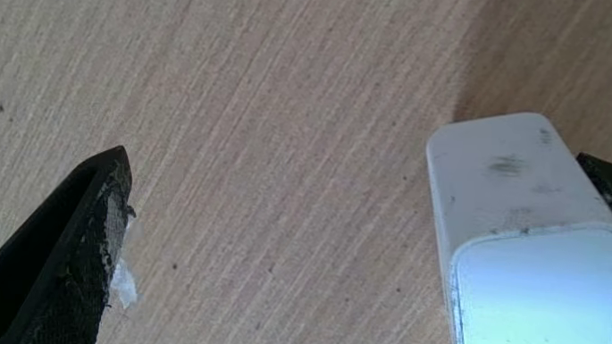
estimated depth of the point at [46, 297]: 7.7 centimeters
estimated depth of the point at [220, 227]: 16.2 centimeters
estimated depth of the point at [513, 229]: 9.5 centimeters
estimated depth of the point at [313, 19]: 14.9 centimeters
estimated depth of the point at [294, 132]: 15.6 centimeters
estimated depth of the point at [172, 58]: 15.6 centimeters
